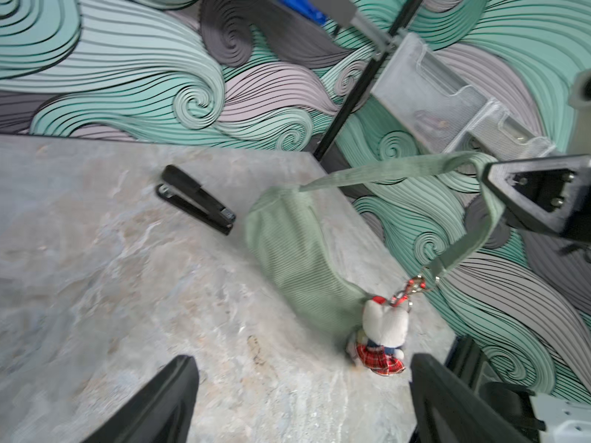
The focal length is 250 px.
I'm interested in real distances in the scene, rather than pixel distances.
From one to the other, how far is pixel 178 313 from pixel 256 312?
12.0 centimetres

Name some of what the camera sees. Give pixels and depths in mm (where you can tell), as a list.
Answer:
- sage-green bag (299, 260): 411 mm
- red-and-metal clasp (409, 287)
- black stapler (195, 199): 462 mm
- red plaid skirt (379, 359): 373 mm

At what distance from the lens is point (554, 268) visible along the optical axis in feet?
1.814

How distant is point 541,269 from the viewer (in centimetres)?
56.7

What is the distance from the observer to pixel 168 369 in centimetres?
8.5

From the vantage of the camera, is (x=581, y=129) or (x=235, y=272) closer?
(x=581, y=129)

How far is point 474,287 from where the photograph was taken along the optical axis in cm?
66.7

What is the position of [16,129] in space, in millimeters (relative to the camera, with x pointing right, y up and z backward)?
(-454, 141, -422)

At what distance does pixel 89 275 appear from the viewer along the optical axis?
0.342 meters

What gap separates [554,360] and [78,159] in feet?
3.578

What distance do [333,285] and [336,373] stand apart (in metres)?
0.146

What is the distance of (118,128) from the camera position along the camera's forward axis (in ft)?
1.681

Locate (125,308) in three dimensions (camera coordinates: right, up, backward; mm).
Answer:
(-226, -108, -336)

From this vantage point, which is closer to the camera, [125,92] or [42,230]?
[42,230]

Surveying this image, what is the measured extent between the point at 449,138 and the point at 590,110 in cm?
39.2

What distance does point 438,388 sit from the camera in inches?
2.88

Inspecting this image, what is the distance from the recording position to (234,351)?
0.365m

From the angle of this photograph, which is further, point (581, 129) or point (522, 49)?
point (522, 49)
